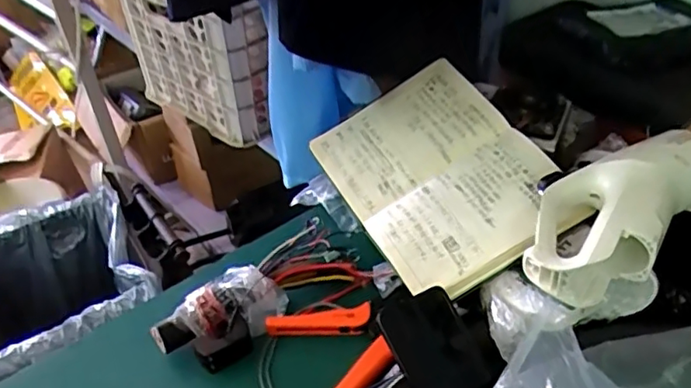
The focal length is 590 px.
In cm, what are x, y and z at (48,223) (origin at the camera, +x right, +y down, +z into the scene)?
(-62.9, 6.2, 125.9)

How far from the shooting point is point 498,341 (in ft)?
1.816

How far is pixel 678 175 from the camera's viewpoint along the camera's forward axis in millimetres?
558

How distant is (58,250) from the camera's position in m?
1.282

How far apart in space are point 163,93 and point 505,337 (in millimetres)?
870

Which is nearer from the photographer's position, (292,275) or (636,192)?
(636,192)

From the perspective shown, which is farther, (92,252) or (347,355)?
(92,252)

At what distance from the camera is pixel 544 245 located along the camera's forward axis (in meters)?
0.529

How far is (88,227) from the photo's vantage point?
1.276 m

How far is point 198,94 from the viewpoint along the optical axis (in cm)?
110.9

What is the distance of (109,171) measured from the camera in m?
1.466

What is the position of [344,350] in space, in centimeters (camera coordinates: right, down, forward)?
(-0.1, 16.8, 63.7)

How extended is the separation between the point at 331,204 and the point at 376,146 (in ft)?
0.315

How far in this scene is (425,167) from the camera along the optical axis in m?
0.706

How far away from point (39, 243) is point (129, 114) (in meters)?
0.798

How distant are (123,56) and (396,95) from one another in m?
1.303

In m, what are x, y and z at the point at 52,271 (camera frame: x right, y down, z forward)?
(-0.638, 0.170, 1.293)

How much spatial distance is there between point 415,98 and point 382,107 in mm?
45

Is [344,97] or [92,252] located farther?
[92,252]

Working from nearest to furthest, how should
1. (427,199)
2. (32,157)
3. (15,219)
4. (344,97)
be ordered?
1. (427,199)
2. (344,97)
3. (15,219)
4. (32,157)

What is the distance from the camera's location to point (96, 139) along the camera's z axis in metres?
2.043

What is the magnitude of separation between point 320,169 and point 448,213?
0.232 meters

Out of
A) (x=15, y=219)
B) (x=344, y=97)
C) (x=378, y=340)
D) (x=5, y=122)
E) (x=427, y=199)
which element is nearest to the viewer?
(x=378, y=340)
